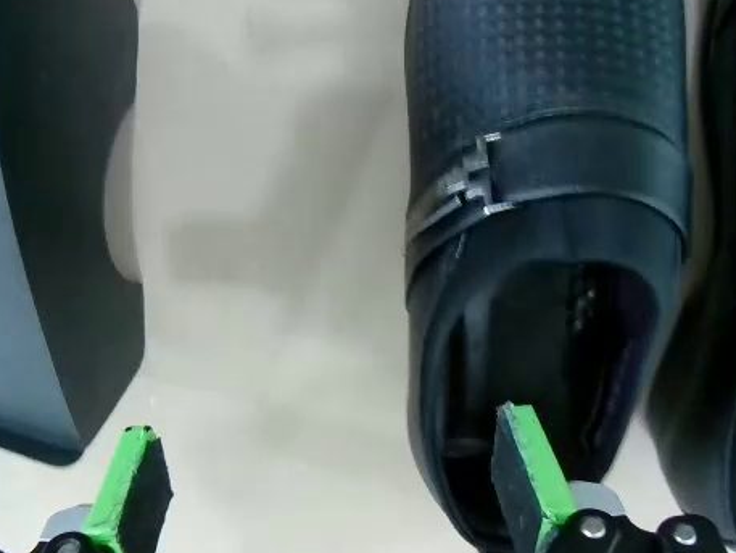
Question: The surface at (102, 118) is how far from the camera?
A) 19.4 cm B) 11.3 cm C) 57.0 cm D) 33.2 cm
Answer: A)

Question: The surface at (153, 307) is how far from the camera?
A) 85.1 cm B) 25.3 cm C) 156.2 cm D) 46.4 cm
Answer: B)

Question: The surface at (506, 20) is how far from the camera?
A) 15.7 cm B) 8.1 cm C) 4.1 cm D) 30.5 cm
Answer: A)

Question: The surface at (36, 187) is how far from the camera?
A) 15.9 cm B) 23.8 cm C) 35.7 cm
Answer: A)

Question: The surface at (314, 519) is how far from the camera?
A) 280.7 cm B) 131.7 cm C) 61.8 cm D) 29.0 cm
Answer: D)

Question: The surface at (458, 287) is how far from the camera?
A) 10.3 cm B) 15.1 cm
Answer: B)

